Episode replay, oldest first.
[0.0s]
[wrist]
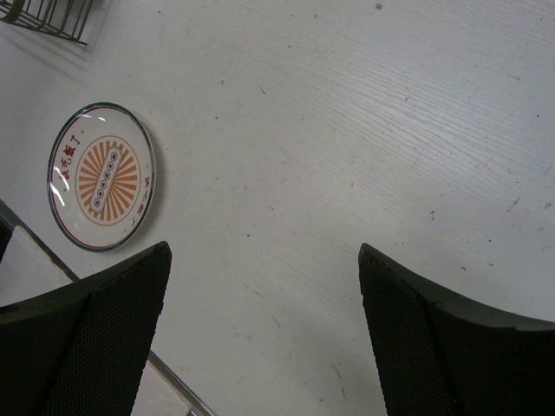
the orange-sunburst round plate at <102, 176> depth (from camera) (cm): 47.5
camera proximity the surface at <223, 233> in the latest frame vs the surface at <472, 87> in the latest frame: surface at <472, 87> in the latest frame
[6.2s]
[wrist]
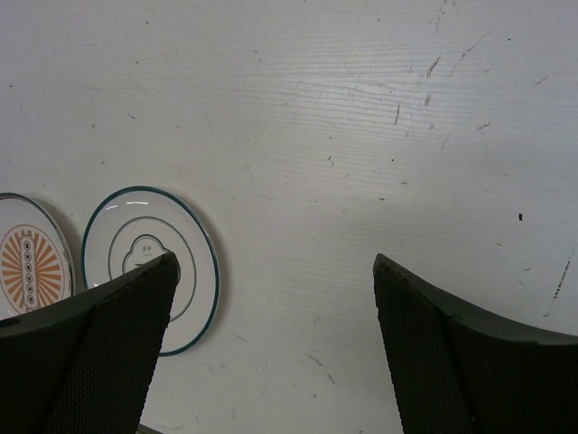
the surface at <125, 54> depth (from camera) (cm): 37.6
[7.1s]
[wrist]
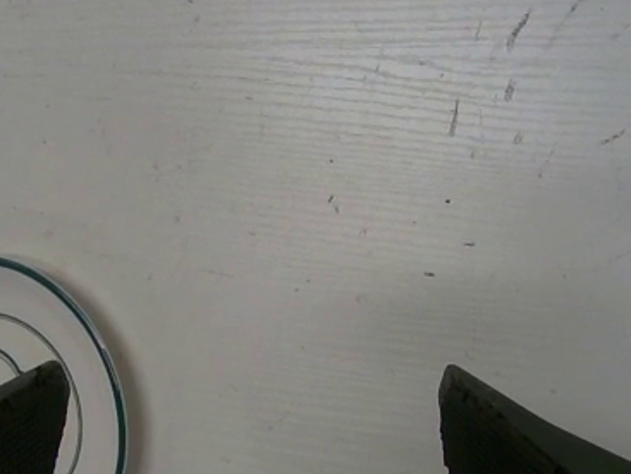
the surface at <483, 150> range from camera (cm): 30.4
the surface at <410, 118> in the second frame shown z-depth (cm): 28.6
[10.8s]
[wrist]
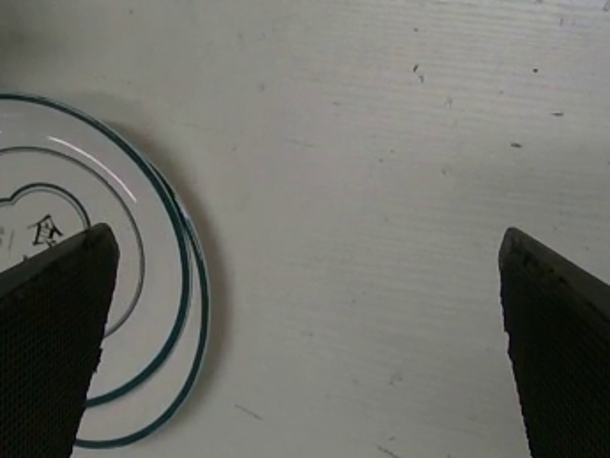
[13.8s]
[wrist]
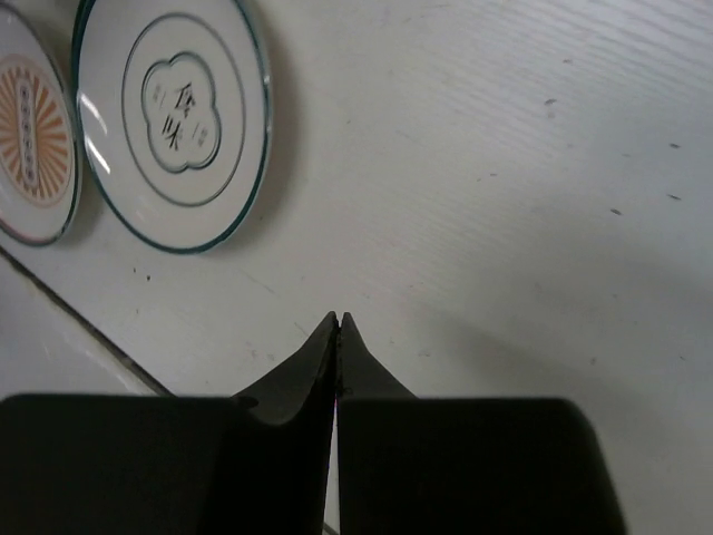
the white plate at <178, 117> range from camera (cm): 30.1
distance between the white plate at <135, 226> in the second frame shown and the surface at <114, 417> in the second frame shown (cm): 32.5
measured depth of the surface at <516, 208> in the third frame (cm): 30.0
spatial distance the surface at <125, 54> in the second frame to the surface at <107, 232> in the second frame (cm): 19.8
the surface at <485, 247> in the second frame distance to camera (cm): 27.6
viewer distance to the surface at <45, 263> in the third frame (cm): 36.4
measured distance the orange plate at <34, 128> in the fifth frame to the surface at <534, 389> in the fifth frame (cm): 44.5
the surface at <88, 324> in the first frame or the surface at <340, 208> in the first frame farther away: surface at <340, 208> in the first frame
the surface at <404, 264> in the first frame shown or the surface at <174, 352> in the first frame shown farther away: surface at <174, 352> in the first frame shown
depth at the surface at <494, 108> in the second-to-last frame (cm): 30.1
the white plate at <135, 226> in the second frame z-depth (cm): 39.3
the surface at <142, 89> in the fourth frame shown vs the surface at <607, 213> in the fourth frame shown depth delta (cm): 8.8
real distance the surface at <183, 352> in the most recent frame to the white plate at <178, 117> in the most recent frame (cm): 19.0
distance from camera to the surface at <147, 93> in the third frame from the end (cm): 34.8
